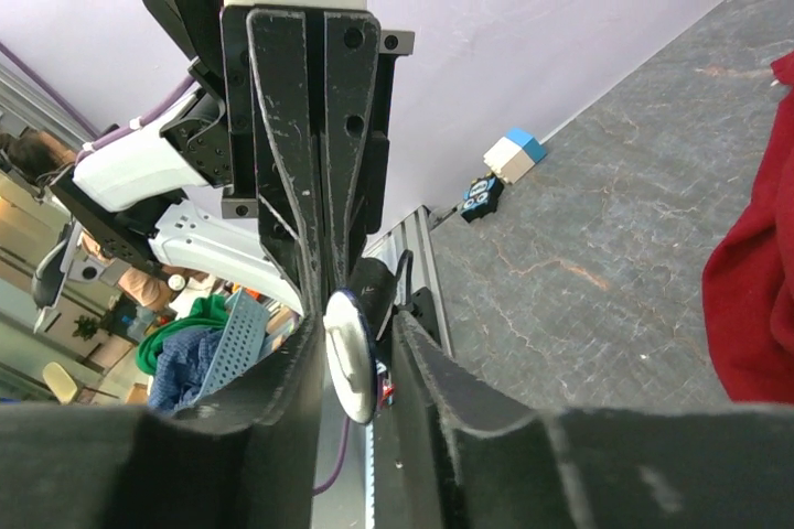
**If this photo were cut into a left photo and a right photo, which one, left or right, would the red garment near (769, 267) mostly be missing from?**
left

**If the goal is to get the red garment near (769, 267) nearer the photo's vertical midline, should I tap its right or left side?**
right

